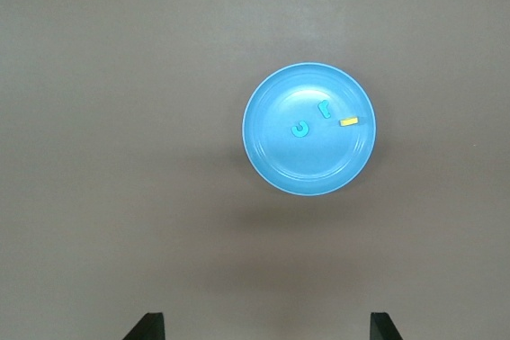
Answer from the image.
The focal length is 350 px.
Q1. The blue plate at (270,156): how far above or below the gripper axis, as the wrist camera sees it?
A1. up: 3.0 inches

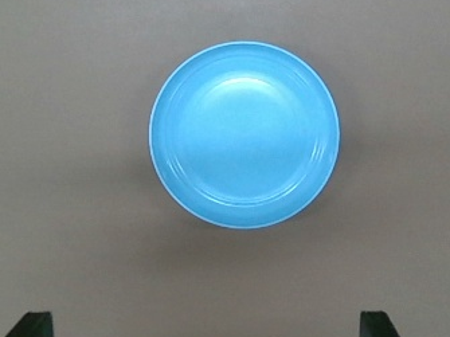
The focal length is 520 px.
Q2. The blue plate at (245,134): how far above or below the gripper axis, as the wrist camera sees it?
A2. up: 0.7 inches

